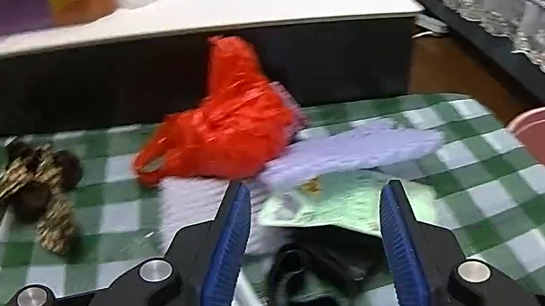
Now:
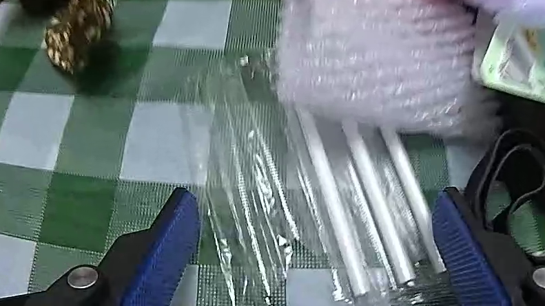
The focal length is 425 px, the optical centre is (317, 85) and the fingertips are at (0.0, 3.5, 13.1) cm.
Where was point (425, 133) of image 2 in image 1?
[245, 254]
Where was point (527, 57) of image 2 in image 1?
[298, 201]
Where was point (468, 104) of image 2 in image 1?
[267, 235]
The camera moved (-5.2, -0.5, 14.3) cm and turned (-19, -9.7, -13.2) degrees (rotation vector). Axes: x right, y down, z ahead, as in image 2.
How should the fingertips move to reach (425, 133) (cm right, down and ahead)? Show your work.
Match in image 1: (245, 254)
Lens distortion: too large to triangulate
Depth by eye ≈ 14.3 cm
Right of the camera = (x − centre x) × depth ÷ focal length = (425 − 317) × 14.3 ÷ 425 = 3.6 cm
Down from the camera = (y − centre y) × depth ÷ focal length = (133 − 85) × 14.3 ÷ 425 = 1.6 cm
Offset = (right, down, depth) − fingertips = (3.6, 1.6, 14.3) − (0.0, 3.5, 13.1) = (3.6, -1.9, 1.2) cm
Would closing now pinch that exact spot? no
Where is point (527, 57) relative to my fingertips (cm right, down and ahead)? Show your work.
Match in image 1: (298, 201)
Lens distortion: too large to triangulate
Depth by eye ≈ 14.9 cm
Right of the camera ≈ 8.1 cm
Down from the camera ≈ -1.1 cm
Offset = (right, down, depth) − fingertips = (8.1, -1.1, 14.9) − (0.0, 3.5, 13.1) = (8.1, -4.6, 1.8) cm
Would closing now pinch that exact spot? no
